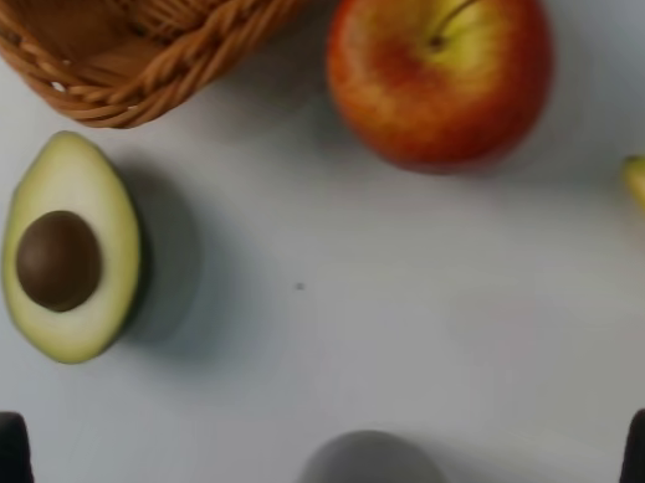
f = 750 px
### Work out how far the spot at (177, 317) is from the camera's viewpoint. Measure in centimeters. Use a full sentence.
From the viewpoint of this photo, the spot at (177, 317) is 33.6 cm away.

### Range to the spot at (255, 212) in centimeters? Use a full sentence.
The distance between the lens and the spot at (255, 212) is 33.0 cm.

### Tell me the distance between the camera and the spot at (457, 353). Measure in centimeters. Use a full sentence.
The distance between the lens and the spot at (457, 353) is 32.3 cm.

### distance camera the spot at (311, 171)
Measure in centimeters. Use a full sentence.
The camera depth at the spot at (311, 171) is 32.6 cm.

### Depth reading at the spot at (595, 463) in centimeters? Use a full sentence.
Measured from the camera, the spot at (595, 463) is 31.8 cm away.

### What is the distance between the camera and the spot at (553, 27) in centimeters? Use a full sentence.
From the viewpoint of this photo, the spot at (553, 27) is 31.6 cm away.

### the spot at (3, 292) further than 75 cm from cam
No

